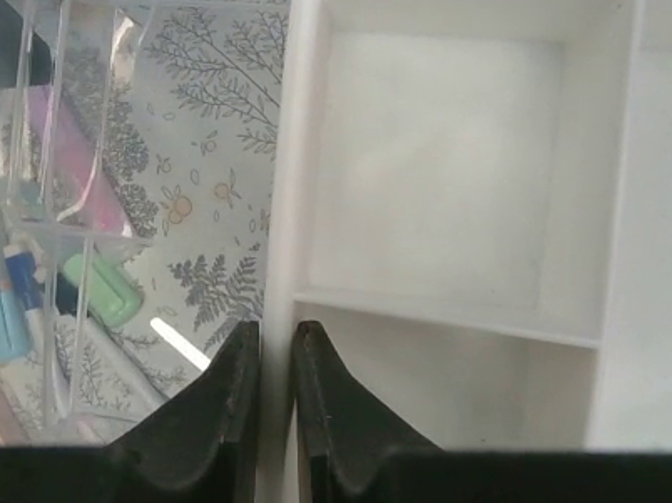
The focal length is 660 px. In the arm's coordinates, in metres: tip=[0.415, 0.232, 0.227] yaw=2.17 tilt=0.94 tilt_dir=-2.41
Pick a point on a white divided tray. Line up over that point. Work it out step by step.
White divided tray: pixel (545, 206)
Where the gripper would land: (349, 307)
Offset right in the picture ≈ 0.062 m
Offset up in the picture ≈ 0.030 m
Picture right, in the arm's axes = (cos(yaw), sin(yaw)) = (cos(2.17), sin(2.17)) = (-0.564, 0.826)
Picture up, in the arm's axes = (-sin(yaw), cos(yaw)) = (-0.826, -0.564)
Move = offset right × picture right + offset up × picture up = 0.062 × (-0.564, 0.826) + 0.030 × (-0.826, -0.564) = (-0.060, 0.034) m
Goal = tip + move = (0.415, 0.232) + (-0.060, 0.034) = (0.355, 0.266) m
Distance to move = √((-0.060)² + 0.034²) = 0.069 m
Lined up to begin with (within 0.02 m)? 0.069 ≥ 0.02, so no
